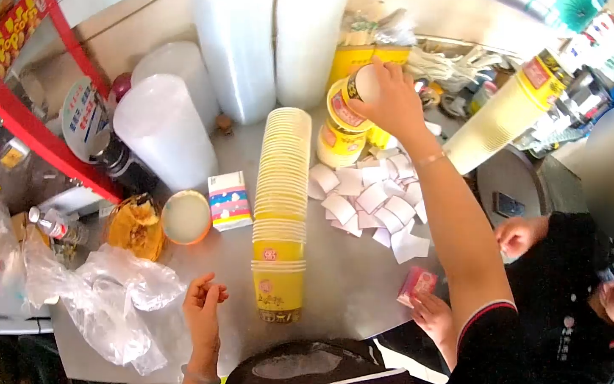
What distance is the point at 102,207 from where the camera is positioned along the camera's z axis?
52.1 centimetres

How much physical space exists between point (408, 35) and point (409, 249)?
23.64 inches

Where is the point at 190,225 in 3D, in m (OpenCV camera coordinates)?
(-0.260, 0.072, 0.537)

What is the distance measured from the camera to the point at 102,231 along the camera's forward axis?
557 millimetres

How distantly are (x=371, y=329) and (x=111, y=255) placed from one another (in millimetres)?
617

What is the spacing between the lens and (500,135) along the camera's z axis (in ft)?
1.70

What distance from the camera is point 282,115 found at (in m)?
0.61

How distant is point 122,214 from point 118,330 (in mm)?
295

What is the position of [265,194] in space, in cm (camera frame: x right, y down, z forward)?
(-8.8, 0.5, 54.2)

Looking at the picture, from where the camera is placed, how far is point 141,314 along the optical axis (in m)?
0.47

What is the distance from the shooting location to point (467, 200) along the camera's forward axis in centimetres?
28.5

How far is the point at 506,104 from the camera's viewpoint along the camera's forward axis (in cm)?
44.6

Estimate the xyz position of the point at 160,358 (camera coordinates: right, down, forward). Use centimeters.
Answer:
(-35.7, 38.6, 44.9)

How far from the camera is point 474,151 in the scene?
61.2 cm

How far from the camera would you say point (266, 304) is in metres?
0.47

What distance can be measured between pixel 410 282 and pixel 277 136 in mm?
479
